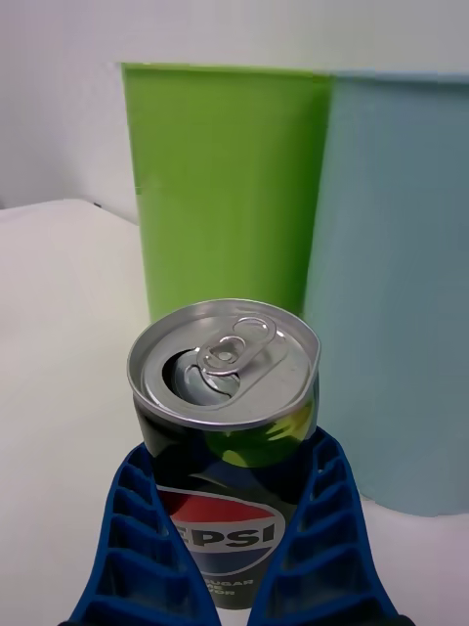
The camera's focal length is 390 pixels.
> Is the camera more than 30 cm away from the light blue bin located at (400,293)? Return JSON.
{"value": false}
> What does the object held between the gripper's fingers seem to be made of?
Metal, likely aluminum
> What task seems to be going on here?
Picking up or placing a held object near bins
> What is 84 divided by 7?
12
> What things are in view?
Pepsi can, green bin, light blue bin, blue gripper fingers, white surface, pale wall
> If I'm looking through this camera, how far away is the spot at (365,452), in centimetres? A rough figure will do. Return JSON.
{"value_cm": 22}
